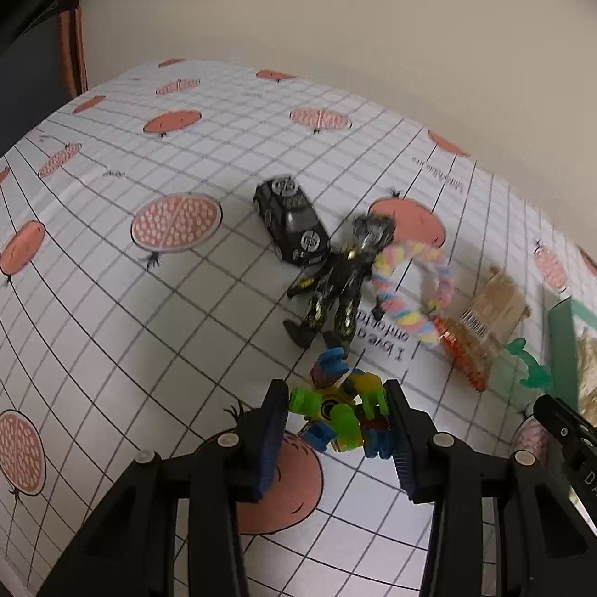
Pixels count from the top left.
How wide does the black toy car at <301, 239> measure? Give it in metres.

Somewhere near 0.032 metres.

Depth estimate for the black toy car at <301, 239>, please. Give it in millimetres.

It's 168 millimetres away.

